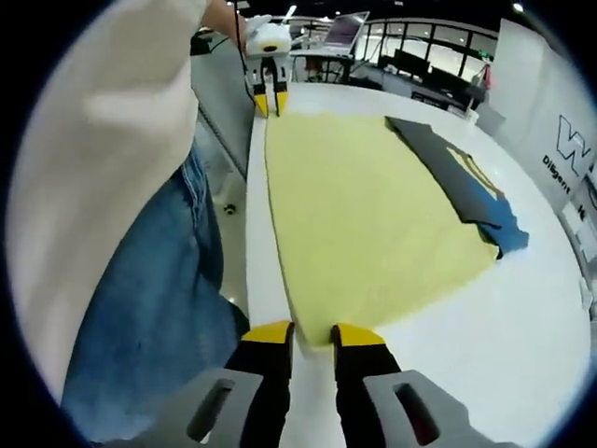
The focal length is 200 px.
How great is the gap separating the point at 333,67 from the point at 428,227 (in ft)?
16.462

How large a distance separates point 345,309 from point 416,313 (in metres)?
0.056

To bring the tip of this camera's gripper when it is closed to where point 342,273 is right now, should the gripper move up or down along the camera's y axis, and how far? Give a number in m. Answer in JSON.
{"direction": "up", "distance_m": 0.026}

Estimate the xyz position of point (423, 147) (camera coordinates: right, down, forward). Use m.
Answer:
(0.207, -0.155, 0.290)

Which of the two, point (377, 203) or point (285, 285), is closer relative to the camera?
point (285, 285)

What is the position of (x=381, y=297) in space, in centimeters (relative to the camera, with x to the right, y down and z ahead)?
(5.2, 4.6, 13.3)

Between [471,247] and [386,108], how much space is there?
44.1cm

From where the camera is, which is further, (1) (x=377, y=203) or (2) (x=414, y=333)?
(1) (x=377, y=203)

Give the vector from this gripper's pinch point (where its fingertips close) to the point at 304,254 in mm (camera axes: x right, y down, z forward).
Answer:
(-15, -40, 24)

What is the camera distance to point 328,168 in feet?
0.724

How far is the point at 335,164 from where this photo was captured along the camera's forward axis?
0.226 meters

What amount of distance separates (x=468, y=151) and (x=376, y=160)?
0.357 metres

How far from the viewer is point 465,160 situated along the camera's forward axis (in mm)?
302

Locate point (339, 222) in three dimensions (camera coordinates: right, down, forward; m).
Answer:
(0.026, -0.010, 0.172)

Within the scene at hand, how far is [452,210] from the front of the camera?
199 millimetres

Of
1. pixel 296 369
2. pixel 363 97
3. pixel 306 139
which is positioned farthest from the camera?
pixel 363 97

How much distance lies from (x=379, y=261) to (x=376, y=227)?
0.036 metres

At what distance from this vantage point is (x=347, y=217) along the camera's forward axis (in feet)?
0.579

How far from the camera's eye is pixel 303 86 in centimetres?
51.0

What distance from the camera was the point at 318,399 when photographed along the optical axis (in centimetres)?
9.0

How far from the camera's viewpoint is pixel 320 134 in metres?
0.275

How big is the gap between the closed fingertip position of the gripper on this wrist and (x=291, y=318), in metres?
0.024

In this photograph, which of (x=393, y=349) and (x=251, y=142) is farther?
(x=251, y=142)

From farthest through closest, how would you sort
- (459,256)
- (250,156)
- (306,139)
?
1. (306,139)
2. (250,156)
3. (459,256)

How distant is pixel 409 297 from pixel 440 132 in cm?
49.5

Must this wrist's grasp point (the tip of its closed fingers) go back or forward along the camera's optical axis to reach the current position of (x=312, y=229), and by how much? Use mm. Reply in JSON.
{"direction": "forward", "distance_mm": 39}

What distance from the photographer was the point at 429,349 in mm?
108
